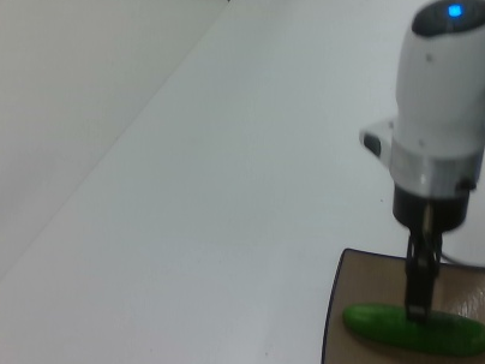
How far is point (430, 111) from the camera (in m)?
0.654
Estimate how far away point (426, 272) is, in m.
0.730
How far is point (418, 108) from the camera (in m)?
0.661
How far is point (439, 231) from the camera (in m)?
0.736
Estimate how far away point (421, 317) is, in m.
0.782
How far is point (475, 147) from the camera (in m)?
0.681
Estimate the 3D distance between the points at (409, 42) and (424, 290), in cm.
25.5
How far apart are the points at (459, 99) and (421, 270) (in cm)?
18.7
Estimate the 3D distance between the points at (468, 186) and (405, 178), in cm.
5.9
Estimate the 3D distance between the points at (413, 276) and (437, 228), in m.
0.054
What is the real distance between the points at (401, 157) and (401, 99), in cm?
6.2
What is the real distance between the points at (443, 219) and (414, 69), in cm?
16.8
